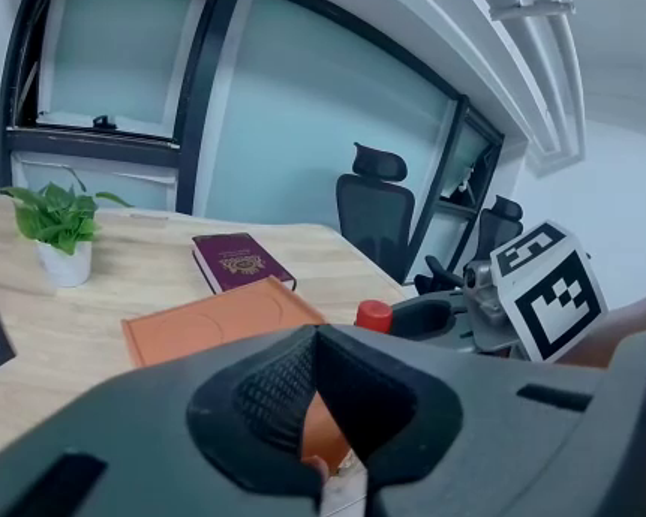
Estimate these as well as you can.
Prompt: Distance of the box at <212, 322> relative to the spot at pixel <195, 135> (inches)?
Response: 33.1 inches

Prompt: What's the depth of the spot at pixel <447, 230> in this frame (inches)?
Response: 86.2 inches

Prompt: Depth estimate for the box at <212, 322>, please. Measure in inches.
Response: 11.1 inches

